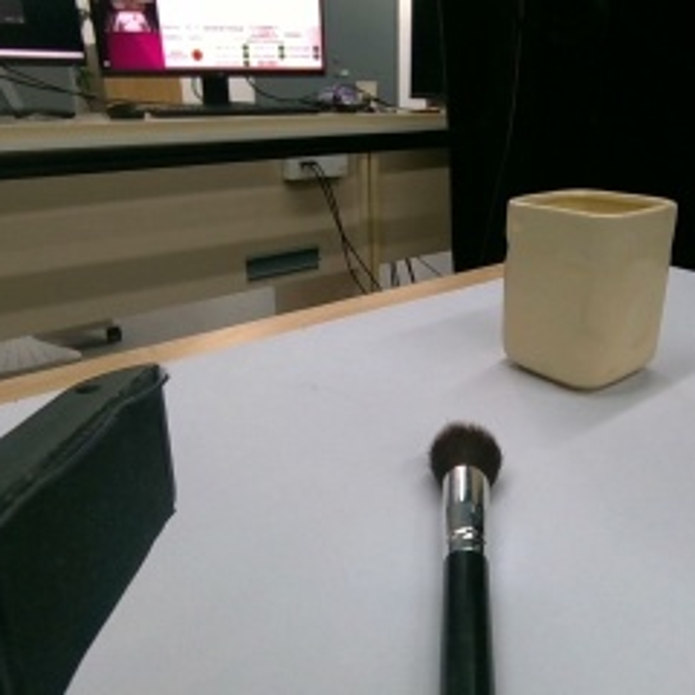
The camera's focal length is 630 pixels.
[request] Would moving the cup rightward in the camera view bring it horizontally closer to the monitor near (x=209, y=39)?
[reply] No
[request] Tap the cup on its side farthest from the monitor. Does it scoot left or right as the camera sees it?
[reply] Left
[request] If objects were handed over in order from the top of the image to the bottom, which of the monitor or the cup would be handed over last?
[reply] The cup
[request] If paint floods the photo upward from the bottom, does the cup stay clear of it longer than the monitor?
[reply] No
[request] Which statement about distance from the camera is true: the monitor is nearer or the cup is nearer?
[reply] The cup is nearer
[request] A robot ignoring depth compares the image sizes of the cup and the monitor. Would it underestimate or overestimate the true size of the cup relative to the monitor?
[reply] Overestimate
